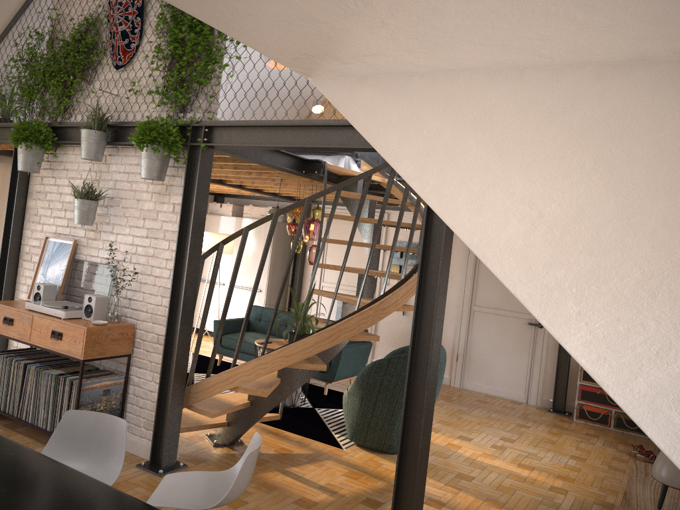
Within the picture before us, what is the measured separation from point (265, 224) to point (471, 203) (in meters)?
8.01

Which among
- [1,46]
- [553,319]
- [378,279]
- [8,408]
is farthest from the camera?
[378,279]

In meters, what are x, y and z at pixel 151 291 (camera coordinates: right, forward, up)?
(-1.44, 4.51, -0.47)

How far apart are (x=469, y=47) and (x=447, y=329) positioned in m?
7.30

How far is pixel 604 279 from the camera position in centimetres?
120

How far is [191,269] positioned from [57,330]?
110 cm

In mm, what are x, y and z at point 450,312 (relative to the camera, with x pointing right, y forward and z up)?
(1542, 8208, -1150)

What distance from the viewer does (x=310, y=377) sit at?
15.3 feet

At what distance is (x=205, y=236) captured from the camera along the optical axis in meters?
8.14

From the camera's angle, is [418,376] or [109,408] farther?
[109,408]

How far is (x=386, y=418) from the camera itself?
16.4 feet

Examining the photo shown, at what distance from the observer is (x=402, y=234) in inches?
341

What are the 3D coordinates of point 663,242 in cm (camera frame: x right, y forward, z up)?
(63, 115, -2)

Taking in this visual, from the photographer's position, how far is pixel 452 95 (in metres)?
1.40

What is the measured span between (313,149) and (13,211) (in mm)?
3201

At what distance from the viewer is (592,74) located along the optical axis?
124 cm

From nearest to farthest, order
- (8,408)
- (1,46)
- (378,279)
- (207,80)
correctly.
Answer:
(207,80) → (8,408) → (1,46) → (378,279)

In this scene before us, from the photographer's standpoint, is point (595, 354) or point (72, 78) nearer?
point (595, 354)

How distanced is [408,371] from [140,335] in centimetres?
229

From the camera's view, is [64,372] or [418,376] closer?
[418,376]

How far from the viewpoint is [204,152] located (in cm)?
426

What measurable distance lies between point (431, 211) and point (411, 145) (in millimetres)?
1956

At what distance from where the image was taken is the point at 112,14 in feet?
15.9
